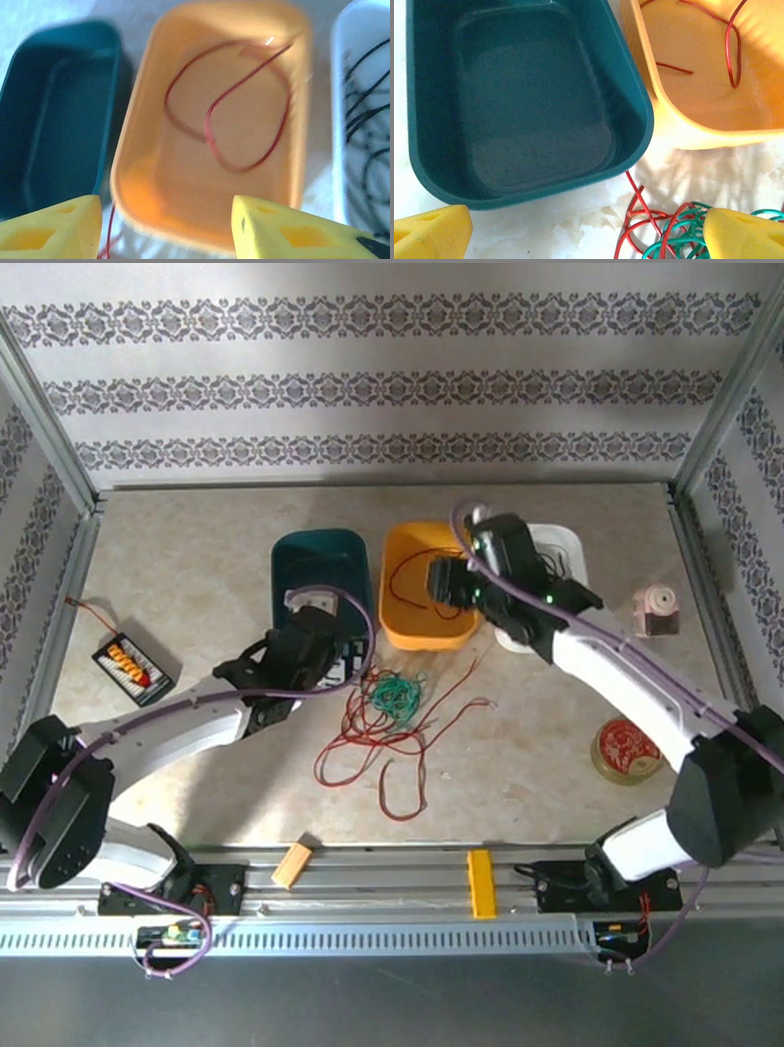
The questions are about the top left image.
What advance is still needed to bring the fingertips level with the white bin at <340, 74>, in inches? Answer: Still 5.9 inches.
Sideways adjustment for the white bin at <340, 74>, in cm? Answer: About 14.9 centimeters right, I think.
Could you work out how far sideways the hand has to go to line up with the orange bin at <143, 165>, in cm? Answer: It's 2.3 centimeters left.
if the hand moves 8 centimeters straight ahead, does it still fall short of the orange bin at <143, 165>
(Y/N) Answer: Y
